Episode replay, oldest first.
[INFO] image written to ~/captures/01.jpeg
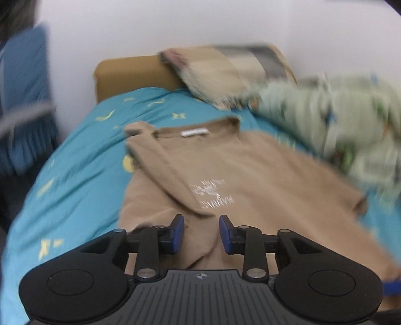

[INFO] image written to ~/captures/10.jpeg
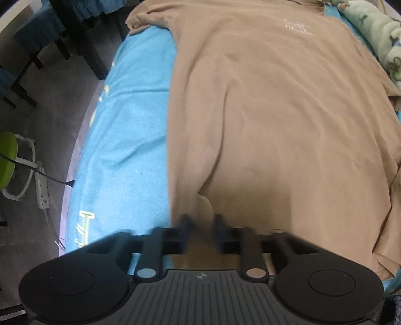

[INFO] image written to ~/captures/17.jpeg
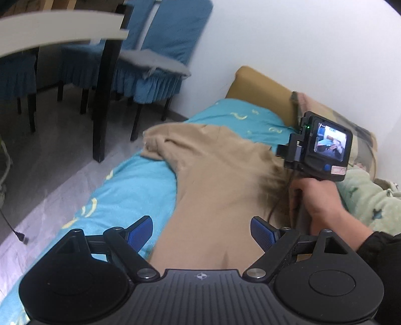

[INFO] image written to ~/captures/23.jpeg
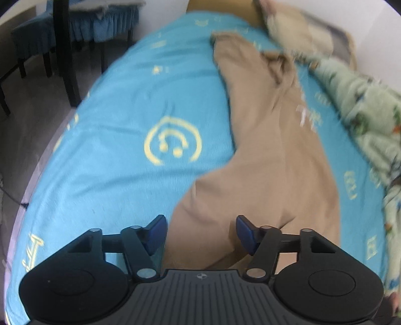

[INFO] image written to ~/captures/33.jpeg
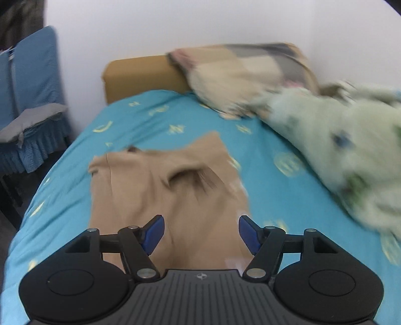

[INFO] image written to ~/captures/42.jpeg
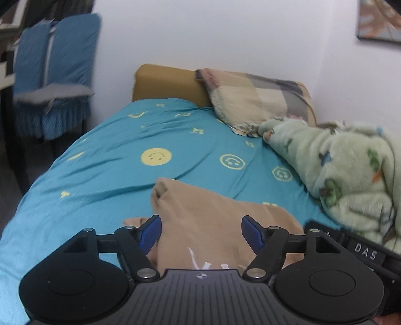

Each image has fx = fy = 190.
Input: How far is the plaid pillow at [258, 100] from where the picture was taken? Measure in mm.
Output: The distance between the lens and the plaid pillow at [258, 100] is 792 millimeters.
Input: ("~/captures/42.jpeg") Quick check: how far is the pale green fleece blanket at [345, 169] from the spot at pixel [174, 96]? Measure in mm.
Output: Measured in 3D, the distance from the pale green fleece blanket at [345, 169] to the spot at pixel [174, 96] is 814 millimeters.
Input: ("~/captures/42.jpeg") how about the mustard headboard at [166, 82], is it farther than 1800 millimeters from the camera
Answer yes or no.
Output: no
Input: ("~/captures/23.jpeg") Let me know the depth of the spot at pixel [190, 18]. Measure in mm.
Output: Along the camera's viewing axis, the spot at pixel [190, 18] is 537 millimeters out.
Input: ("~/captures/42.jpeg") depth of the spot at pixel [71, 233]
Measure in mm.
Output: The spot at pixel [71, 233] has a depth from the camera of 198 millimeters.
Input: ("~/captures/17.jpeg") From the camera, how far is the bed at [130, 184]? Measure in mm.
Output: The bed at [130, 184] has a depth from the camera of 279 millimeters.
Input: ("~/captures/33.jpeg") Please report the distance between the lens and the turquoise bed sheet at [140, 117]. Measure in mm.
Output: The distance from the camera to the turquoise bed sheet at [140, 117] is 521 millimeters.
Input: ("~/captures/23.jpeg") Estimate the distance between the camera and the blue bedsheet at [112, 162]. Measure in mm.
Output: In camera coordinates, the blue bedsheet at [112, 162] has a depth of 194 millimeters.
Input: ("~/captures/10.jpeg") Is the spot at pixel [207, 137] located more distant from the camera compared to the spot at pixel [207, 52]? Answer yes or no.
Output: no
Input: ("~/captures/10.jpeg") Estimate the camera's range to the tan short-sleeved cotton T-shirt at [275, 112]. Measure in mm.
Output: The distance from the camera to the tan short-sleeved cotton T-shirt at [275, 112] is 196 millimeters.
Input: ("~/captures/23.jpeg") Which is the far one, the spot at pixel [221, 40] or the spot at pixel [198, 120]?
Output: Checking the spot at pixel [221, 40] against the spot at pixel [198, 120], the farther from the camera turns out to be the spot at pixel [221, 40].
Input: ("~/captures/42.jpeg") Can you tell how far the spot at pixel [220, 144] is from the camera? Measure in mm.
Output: From where the picture was taken, the spot at pixel [220, 144] is about 563 millimeters away.
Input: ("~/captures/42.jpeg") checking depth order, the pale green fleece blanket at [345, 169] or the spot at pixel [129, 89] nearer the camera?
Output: Between the pale green fleece blanket at [345, 169] and the spot at pixel [129, 89], the one more in the foreground is the pale green fleece blanket at [345, 169].
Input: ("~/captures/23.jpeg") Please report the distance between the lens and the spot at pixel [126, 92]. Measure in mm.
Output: Relative to the camera, the spot at pixel [126, 92] sits at a depth of 254 millimeters.
